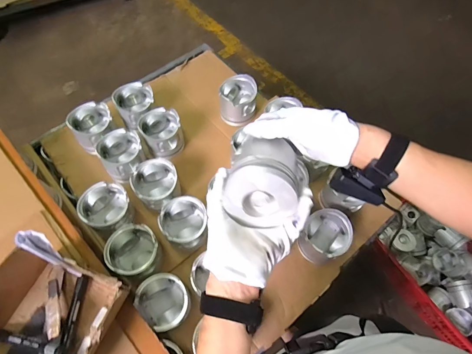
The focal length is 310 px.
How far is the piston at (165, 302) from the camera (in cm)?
56.9
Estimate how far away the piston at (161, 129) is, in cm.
73.3
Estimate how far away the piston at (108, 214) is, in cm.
63.9
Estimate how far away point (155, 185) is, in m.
0.627
